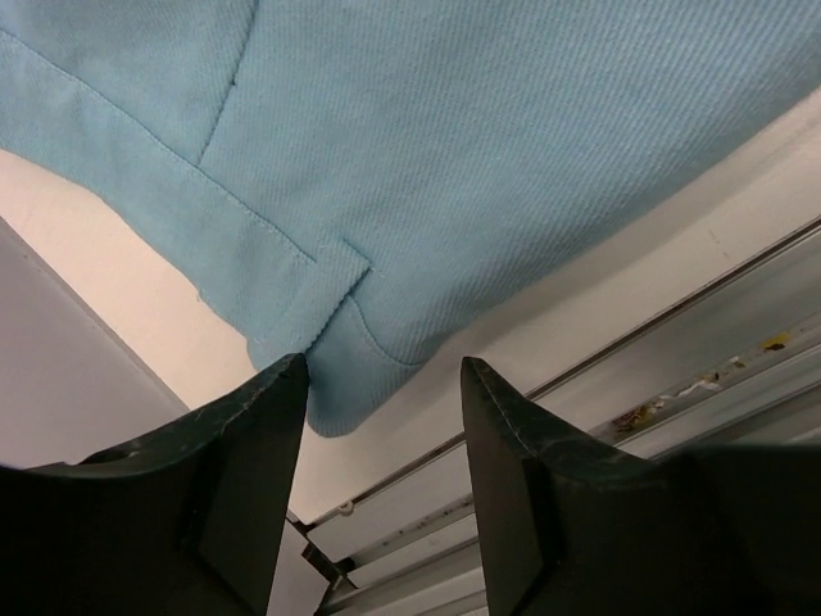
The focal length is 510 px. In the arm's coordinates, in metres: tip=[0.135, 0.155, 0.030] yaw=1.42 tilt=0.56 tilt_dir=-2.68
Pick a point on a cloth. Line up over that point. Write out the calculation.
Cloth: pixel (357, 170)
Where the gripper would land: (382, 369)
Offset right in the image ~ -0.004 m
Offset up in the image ~ 0.058 m
Image right, in the arm's axes = (cos(yaw), sin(yaw)) = (cos(1.42), sin(1.42)) = (0.150, 0.989)
Image up, in the arm's axes = (-sin(yaw), cos(yaw)) = (-0.989, 0.150)
Move = offset right * image right + offset up * image up = -0.004 * (0.150, 0.989) + 0.058 * (-0.989, 0.150) = (-0.058, 0.005) m
Goal = tip + move = (0.135, 0.155) + (-0.058, 0.005) = (0.077, 0.160) m
Distance to move = sqrt((-0.058)**2 + 0.005**2) = 0.058 m
Lined up already (within 0.02 m)? 0.058 >= 0.02, so no
